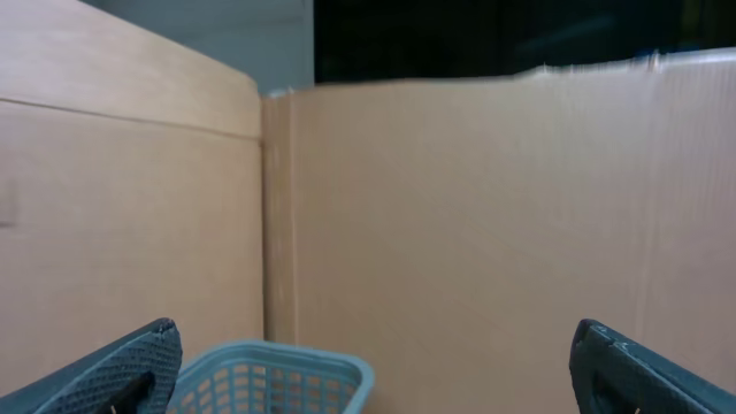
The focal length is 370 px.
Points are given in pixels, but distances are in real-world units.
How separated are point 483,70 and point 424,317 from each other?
191.4 cm

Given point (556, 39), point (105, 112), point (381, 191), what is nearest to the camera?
point (105, 112)

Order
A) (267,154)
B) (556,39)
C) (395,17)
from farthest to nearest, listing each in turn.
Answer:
(395,17), (556,39), (267,154)

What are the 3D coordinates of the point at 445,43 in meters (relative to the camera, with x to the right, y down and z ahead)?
(0.473, -1.024, 2.305)

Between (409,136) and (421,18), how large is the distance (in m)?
1.939

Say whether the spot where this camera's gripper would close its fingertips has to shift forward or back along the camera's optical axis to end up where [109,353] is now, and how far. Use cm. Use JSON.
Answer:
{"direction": "back", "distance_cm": 2.2}

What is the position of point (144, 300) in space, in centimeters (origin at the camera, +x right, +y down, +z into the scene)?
(-36.8, 15.1, 60.6)

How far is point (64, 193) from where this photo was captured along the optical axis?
19.03 inches

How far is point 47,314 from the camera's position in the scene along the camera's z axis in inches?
18.60

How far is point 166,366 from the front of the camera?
90mm

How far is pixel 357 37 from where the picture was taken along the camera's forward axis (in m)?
2.489

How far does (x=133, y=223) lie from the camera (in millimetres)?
583

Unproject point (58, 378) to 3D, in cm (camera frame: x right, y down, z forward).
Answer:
(-5.5, 3.0, 6.5)

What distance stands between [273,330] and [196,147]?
494 millimetres

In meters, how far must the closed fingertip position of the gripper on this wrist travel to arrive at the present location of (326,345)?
0.837

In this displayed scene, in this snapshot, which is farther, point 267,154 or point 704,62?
point 267,154

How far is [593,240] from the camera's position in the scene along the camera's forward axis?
2.019 feet

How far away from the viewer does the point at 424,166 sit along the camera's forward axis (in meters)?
0.722

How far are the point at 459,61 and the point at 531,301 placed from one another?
6.437 ft

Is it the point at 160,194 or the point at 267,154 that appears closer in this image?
the point at 160,194

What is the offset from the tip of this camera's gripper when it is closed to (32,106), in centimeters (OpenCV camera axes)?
(-40.2, -15.6, 34.8)

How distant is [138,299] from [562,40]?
7.754 ft

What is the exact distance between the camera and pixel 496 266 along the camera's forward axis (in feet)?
2.254

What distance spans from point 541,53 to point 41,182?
234.7 cm

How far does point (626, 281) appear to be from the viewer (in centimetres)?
60.3

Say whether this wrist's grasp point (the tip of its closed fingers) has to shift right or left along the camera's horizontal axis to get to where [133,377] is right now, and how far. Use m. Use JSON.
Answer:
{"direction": "left", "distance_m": 0.049}

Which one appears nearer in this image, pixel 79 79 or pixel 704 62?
pixel 79 79
